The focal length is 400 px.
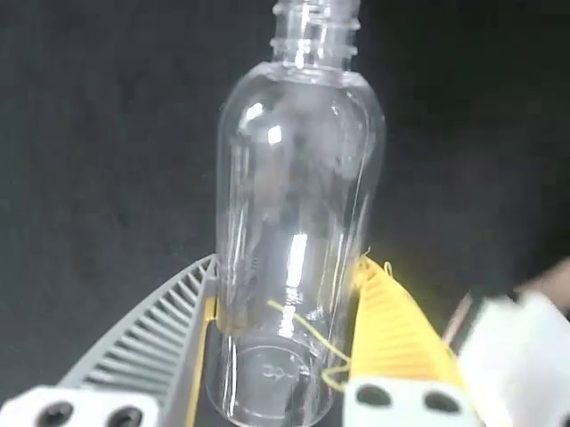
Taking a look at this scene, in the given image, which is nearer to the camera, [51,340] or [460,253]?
[460,253]

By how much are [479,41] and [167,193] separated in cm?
15.6

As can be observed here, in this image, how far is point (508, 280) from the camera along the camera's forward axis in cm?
19.3

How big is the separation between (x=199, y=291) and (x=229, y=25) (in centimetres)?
11.5

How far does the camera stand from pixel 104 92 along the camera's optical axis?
196mm

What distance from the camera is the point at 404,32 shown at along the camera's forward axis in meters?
0.167

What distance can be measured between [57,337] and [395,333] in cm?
22.3

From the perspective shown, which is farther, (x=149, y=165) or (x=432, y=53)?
(x=149, y=165)

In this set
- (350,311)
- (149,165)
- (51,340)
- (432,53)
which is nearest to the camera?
(350,311)

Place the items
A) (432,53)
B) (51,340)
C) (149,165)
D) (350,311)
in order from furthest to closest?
(51,340) → (149,165) → (432,53) → (350,311)

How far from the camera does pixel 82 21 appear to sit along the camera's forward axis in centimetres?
18.7

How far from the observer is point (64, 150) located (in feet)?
0.687

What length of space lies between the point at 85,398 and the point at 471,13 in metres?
0.182

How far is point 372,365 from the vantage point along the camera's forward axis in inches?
4.24

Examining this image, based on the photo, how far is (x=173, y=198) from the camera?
0.208 metres

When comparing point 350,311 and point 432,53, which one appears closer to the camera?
point 350,311

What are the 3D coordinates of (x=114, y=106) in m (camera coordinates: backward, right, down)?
(-0.197, -0.078, -0.049)

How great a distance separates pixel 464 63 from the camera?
167 millimetres

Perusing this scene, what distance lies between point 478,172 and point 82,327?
23.6 centimetres

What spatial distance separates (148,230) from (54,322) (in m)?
0.095

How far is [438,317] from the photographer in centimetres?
20.6

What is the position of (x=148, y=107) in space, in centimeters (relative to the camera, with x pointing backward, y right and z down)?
(-19.4, -6.0, -4.8)

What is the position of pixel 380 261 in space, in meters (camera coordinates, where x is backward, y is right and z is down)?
(-0.200, 0.052, 0.026)
